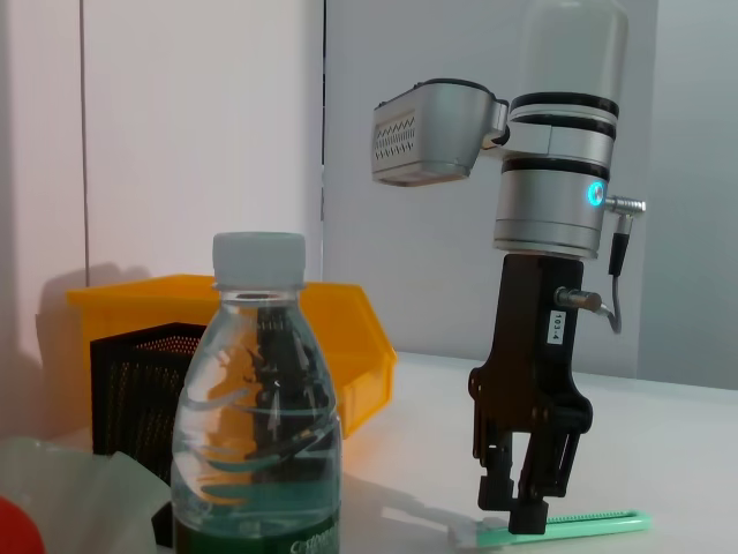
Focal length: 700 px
The spot at pixel (x=627, y=373) further away than the spot at pixel (x=435, y=414)? Answer yes or no.
Yes
what depth is the spot at pixel (x=113, y=419) at
Use millimetres.
396
Camera distance of the spot at pixel (x=68, y=513)? Use millimetres.
358
what is distance of the spot at pixel (x=482, y=83) to the camera
Use millimetres.
868
